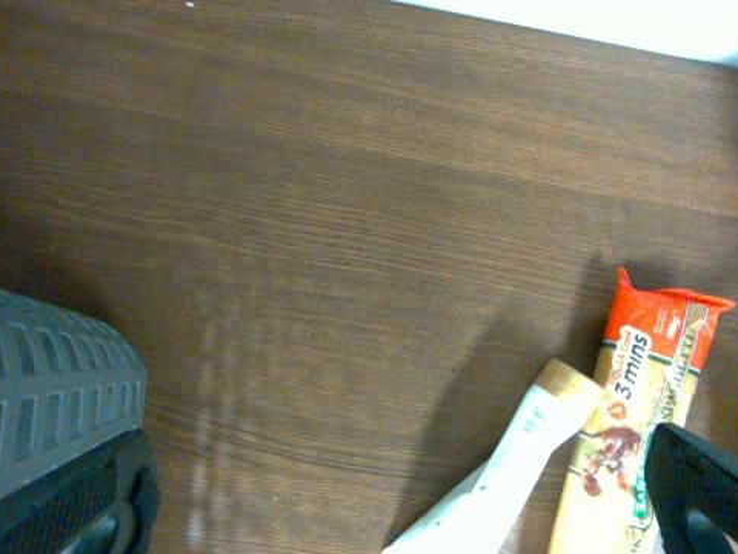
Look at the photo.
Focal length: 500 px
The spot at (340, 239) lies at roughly 17.0 in from the camera.
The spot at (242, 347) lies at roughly 16.5 in from the camera.
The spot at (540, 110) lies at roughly 17.7 in from the camera.
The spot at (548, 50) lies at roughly 18.0 in from the camera.
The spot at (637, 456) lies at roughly 14.8 in from the camera.
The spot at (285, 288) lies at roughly 16.8 in from the camera.
